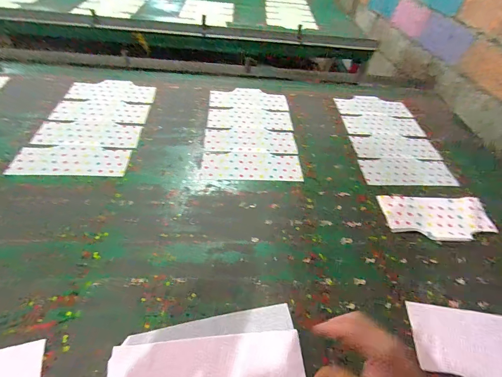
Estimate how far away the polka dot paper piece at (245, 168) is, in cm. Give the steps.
Endpoints: (201, 166), (301, 168)
Actual size ≈ 28.8 cm
Size in the image = √((301 - 201)² + (168 - 166)²) = 100 px
Focal length ≈ 280 px
Distance = focal length · actual size / size in the image = 280 · 28.8 / 100 = 80.6 cm
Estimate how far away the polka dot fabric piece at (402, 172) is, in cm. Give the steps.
Endpoints: (361, 171), (451, 172)
Actual size ≈ 27.4 cm
Size in the image = √((451 - 361)² + (172 - 171)²) = 90 px
Distance = focal length · actual size / size in the image = 280 · 27.4 / 90 = 85.2 cm
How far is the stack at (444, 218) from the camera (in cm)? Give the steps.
Endpoints: (385, 218), (491, 220)
Actual size ≈ 27.5 cm
Size in the image = √((491 - 385)² + (220 - 218)²) = 106 px
Distance = focal length · actual size / size in the image = 280 · 27.5 / 106 = 72.6 cm
